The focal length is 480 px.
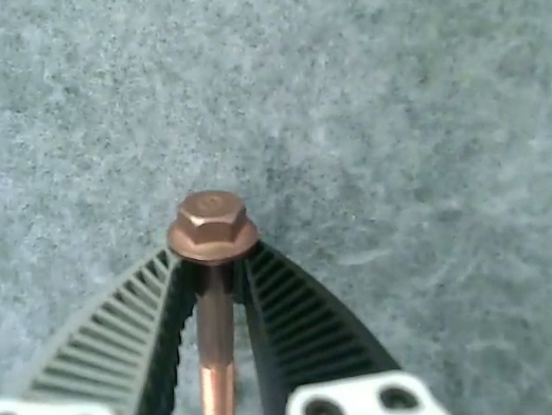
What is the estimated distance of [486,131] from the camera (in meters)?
0.154

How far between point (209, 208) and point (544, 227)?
10.6cm

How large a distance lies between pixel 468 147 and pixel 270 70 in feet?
0.220

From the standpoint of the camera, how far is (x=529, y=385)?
151 mm

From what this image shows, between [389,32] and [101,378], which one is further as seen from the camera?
[389,32]

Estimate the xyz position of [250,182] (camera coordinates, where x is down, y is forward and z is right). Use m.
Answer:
(-0.008, 0.152, -0.008)

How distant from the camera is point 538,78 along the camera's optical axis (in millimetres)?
155

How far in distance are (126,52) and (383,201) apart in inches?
3.78

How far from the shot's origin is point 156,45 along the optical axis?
15.4 cm

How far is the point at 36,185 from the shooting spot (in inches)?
5.97

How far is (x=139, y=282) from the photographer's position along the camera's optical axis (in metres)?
0.104

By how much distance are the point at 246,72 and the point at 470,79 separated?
7.1 centimetres

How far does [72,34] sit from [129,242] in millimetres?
71

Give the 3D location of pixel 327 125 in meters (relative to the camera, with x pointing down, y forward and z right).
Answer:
(-0.026, 0.153, 0.017)

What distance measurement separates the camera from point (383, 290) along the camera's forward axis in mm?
151

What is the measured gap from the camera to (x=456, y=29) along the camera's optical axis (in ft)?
0.508

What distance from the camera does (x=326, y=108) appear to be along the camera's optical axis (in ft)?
0.502

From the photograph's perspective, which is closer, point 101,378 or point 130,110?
point 101,378

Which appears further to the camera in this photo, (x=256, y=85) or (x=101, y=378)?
(x=256, y=85)

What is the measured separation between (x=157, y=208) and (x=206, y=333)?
45 mm

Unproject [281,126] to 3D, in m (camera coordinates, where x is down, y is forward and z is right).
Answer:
(-0.026, 0.152, 0.002)
